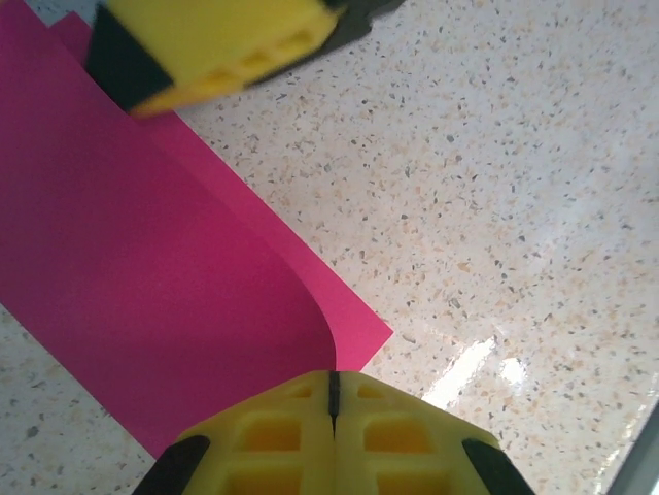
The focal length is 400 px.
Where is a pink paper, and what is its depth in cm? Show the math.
Position in the image: (154, 294)
Edges: (26, 327), (184, 169)
Apparent span = √((184 − 26)² + (327 − 169)²) = 223 px
True span ≈ 8.0 cm
Distance = focal length × true span ÷ apparent span = 400 × 8.0 ÷ 223 = 14.3 cm
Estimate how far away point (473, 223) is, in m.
0.184
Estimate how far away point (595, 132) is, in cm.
20.7
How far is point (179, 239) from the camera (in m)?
0.154
